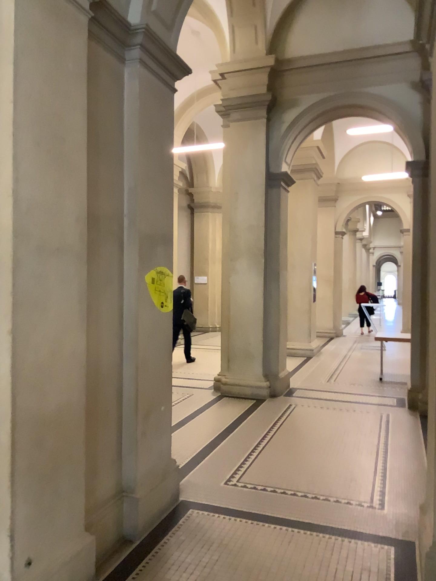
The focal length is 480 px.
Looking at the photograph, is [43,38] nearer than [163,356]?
Yes

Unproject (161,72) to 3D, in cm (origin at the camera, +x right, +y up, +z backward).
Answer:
(-38, 145, -331)

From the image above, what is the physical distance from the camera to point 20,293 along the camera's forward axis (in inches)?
81.7

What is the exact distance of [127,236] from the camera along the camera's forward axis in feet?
10.2

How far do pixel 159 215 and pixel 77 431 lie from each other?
5.09 feet

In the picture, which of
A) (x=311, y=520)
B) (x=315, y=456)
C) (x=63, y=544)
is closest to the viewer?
(x=63, y=544)

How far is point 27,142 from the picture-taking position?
2.12m

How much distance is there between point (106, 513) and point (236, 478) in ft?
4.42

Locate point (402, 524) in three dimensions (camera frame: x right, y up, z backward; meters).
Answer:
(1.25, -1.63, -3.26)

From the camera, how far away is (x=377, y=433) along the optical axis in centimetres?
495

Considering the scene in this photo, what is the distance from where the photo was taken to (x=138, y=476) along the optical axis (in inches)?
123

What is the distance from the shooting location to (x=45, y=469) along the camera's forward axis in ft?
7.41

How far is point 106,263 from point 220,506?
195 cm

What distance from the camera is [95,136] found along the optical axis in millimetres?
2756

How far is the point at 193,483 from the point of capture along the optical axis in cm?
386

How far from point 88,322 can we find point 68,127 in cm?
104

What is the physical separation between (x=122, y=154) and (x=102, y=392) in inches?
59.2

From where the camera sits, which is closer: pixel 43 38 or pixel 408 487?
pixel 43 38

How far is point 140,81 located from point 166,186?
0.70 m

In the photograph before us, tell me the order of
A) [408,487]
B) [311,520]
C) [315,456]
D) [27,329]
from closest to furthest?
[27,329] < [311,520] < [408,487] < [315,456]

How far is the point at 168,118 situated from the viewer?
343 cm

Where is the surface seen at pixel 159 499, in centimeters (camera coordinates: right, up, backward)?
(-40, -149, -333)

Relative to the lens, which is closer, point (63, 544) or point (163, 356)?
point (63, 544)
